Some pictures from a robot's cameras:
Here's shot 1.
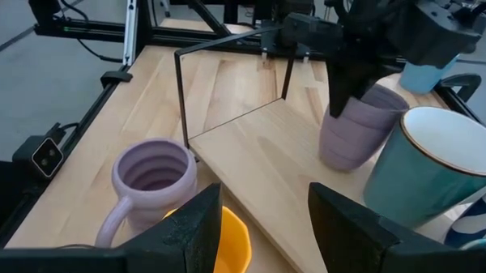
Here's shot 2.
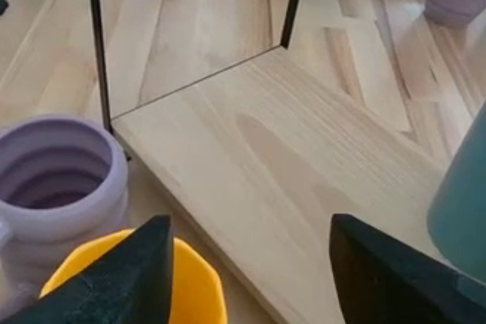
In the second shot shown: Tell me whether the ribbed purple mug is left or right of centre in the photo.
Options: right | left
left
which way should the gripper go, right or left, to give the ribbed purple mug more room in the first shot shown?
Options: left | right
left
